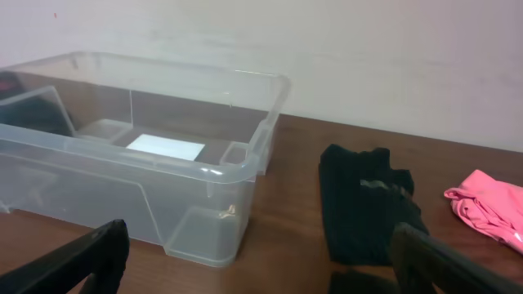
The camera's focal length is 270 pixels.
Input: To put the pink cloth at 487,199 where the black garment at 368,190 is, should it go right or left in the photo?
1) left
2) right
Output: 1
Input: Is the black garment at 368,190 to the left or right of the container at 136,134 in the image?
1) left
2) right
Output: 2
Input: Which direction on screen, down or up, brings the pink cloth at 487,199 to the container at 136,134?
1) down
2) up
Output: 2
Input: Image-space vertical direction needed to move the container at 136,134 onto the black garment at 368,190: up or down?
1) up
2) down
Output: 2
